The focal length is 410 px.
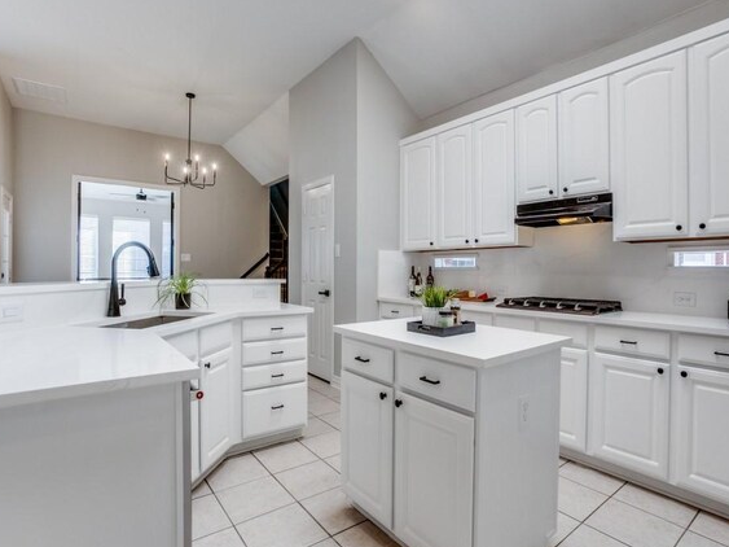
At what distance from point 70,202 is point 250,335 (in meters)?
5.07

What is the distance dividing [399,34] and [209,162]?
187 inches

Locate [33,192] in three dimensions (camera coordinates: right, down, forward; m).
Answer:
(-4.60, -1.13, 5.72)

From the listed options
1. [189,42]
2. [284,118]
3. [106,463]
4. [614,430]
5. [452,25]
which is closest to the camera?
[106,463]

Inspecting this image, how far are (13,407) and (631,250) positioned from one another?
10.6 ft

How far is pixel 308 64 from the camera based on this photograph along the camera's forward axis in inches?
175

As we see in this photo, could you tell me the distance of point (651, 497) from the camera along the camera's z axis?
2178 millimetres

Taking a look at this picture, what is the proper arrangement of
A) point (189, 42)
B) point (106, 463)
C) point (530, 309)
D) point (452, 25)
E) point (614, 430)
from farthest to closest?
1. point (189, 42)
2. point (452, 25)
3. point (530, 309)
4. point (614, 430)
5. point (106, 463)

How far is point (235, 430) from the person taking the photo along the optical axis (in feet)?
8.37

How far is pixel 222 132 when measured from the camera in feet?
22.3

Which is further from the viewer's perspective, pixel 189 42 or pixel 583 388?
pixel 189 42

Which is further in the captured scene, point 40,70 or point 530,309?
point 40,70

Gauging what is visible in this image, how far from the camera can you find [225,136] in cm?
699

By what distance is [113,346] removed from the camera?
131cm

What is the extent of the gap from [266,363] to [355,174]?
2.05 metres

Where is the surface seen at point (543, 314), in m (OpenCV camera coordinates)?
(1.18, 0.27, 2.65)

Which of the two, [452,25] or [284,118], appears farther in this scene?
[284,118]

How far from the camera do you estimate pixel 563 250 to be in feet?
10.3

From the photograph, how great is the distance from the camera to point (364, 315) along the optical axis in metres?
3.97

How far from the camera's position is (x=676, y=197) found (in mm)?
2284

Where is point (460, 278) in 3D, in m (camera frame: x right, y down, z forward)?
(0.96, 0.04, 4.01)

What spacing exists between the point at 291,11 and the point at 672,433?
410cm

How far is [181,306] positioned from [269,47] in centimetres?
287
